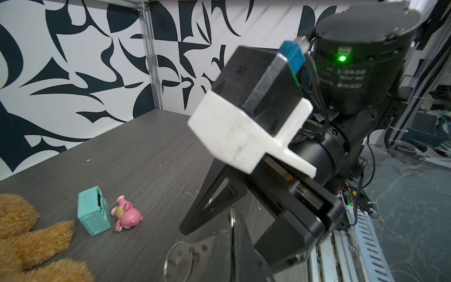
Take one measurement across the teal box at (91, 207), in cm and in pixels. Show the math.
Actual span ~ 8.0 cm
Edges: (83, 191), (103, 231)
Apparent span = sqrt((103 - 83)**2 + (231 - 191)**2) = 45 px
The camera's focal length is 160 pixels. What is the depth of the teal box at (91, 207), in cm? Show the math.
Distance = focal length * actual span / apparent span = 160 * 8.0 / 45 = 28.4 cm
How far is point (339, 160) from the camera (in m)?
0.147
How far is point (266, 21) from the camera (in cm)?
56.1
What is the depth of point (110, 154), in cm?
48.9
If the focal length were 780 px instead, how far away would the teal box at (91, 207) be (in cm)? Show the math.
Distance = focal length * actual span / apparent span = 780 * 8.0 / 45 = 138.7 cm
